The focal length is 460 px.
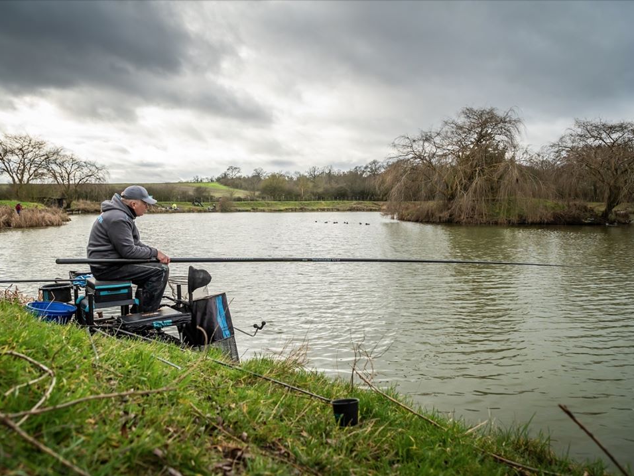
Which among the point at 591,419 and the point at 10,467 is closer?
the point at 10,467

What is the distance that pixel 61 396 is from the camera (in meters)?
2.37

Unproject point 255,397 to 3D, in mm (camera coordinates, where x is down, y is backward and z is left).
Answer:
(1203, -3476, 462)

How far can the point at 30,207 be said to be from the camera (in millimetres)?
36171

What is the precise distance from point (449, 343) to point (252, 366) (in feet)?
12.1

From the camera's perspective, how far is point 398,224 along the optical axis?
3654 cm

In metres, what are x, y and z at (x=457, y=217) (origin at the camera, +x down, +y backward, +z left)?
(-1.41, -32.14, -9.67)

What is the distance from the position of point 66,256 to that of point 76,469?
15665 mm

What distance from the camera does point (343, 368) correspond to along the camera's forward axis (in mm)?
6059

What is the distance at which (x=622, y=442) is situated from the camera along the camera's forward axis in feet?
14.1

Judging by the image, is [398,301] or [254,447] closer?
[254,447]

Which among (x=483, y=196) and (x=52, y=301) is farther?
(x=483, y=196)

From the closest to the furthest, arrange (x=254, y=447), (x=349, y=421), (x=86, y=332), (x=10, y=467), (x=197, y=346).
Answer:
(x=10, y=467) → (x=254, y=447) → (x=349, y=421) → (x=86, y=332) → (x=197, y=346)

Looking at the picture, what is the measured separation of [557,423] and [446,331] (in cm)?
324

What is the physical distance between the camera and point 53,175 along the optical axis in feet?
170

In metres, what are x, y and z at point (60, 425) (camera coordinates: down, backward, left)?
(0.88, -2.13, 1.20)

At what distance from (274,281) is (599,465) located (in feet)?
30.3

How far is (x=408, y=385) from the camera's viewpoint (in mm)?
5545

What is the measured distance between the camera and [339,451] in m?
3.01

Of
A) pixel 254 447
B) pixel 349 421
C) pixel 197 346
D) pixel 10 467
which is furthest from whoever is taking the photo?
pixel 197 346

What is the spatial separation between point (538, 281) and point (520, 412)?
26.5 feet

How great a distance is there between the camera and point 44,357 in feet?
9.50

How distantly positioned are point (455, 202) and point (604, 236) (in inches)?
392
